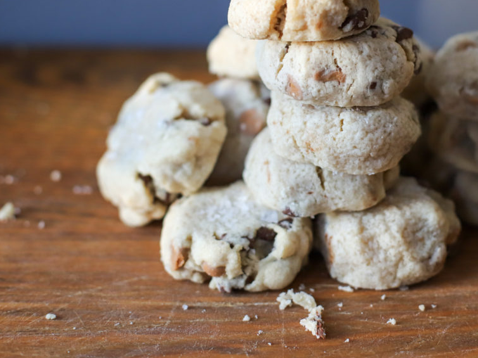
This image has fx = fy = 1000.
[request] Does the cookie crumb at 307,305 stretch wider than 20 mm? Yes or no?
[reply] No.
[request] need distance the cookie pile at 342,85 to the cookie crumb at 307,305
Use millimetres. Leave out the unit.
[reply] 66
